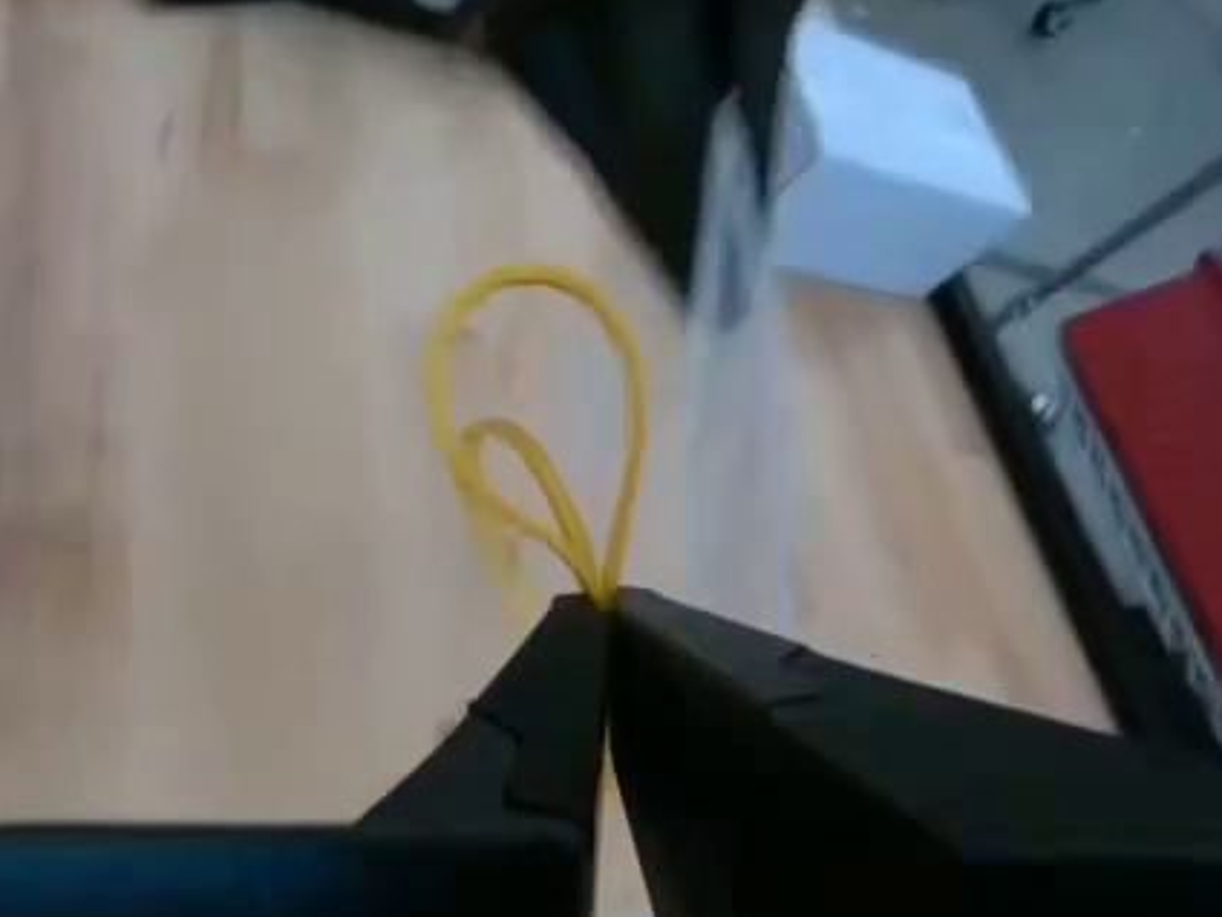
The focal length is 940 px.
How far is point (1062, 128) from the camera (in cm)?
296.7
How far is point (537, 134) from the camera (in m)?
0.460
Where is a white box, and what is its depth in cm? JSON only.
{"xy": [894, 183], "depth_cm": 45.0}
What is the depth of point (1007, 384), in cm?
52.6
